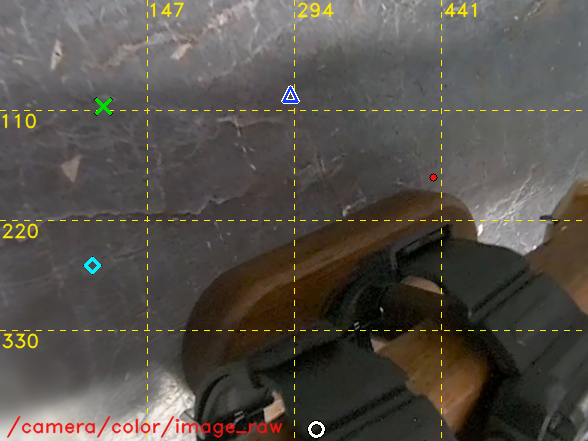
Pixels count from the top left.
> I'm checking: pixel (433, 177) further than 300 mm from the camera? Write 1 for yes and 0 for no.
0
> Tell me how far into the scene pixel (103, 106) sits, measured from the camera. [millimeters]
About 156 mm
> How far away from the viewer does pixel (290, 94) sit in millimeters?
About 194 mm
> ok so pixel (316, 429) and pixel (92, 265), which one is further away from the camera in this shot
Pixel (92, 265)
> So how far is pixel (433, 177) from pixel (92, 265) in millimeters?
About 144 mm
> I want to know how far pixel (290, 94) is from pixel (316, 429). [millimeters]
About 116 mm
